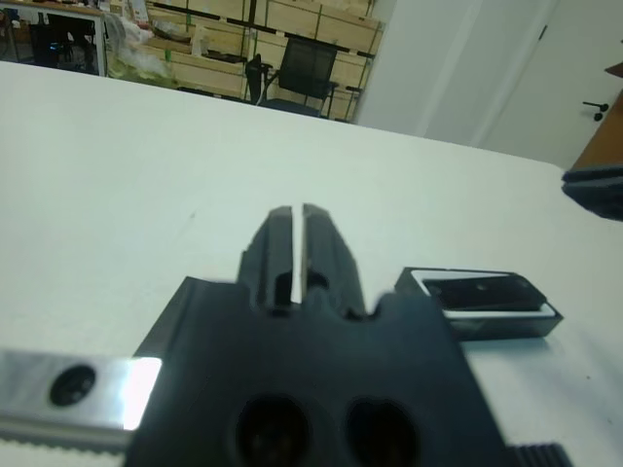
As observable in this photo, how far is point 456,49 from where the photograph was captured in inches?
89.62

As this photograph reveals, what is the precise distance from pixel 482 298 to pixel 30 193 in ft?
1.223

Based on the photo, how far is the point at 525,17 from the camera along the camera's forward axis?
6.852 ft

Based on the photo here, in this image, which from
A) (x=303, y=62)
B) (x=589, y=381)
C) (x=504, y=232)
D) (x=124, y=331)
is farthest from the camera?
(x=303, y=62)

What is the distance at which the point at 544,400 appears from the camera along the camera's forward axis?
0.555 feet

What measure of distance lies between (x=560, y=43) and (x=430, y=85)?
0.874 metres

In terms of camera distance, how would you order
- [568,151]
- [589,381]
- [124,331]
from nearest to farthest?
[124,331]
[589,381]
[568,151]

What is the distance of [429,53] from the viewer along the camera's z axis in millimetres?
2327

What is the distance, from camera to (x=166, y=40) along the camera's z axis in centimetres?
229.9

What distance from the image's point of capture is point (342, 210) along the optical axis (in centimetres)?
34.3

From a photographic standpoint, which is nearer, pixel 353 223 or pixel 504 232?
pixel 353 223

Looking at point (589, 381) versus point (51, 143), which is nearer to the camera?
point (589, 381)

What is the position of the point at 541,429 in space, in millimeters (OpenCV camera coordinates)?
(135, 107, 152)

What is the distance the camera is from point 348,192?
1.326 feet

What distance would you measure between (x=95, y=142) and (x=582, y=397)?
0.527 m

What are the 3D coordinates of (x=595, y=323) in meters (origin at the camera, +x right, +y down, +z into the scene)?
(0.272, 0.080, 0.251)

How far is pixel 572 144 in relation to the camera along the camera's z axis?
1795 mm

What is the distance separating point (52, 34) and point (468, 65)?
3164mm

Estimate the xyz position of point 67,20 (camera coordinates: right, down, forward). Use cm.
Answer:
(-159.2, -150.4, 194.9)

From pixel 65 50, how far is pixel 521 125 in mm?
3471

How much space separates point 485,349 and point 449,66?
2.835 meters

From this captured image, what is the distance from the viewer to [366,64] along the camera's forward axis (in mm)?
2582

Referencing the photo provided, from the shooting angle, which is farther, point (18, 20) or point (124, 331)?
point (18, 20)
